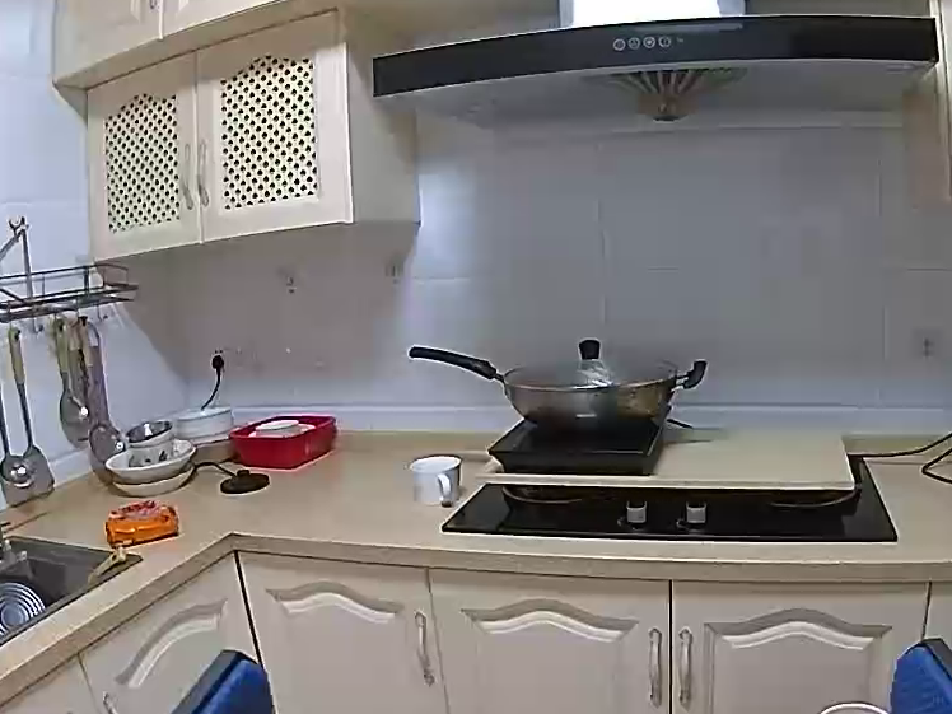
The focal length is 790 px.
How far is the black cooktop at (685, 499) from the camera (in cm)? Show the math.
True size ≈ 74.9 cm
Edges: (469, 499), (881, 499)
Size in the image = 881 - 469 = 412 px
Distance from the camera = focal length × true size / size in the image = 790 × 74.9 / 412 = 143.6 cm
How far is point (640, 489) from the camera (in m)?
1.272
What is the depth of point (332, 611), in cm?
133.2
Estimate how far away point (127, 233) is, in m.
1.545
